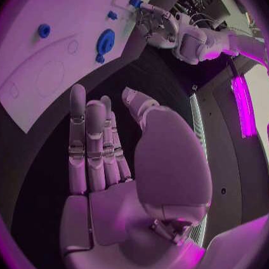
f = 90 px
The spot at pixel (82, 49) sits 12 cm from the camera.
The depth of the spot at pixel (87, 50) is 13 cm.
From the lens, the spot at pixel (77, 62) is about 13 cm away.
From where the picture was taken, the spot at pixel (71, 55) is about 10 cm away.
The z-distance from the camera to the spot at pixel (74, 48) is 10 cm.
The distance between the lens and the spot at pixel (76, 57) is 12 cm.
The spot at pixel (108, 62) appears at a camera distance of 24 cm.
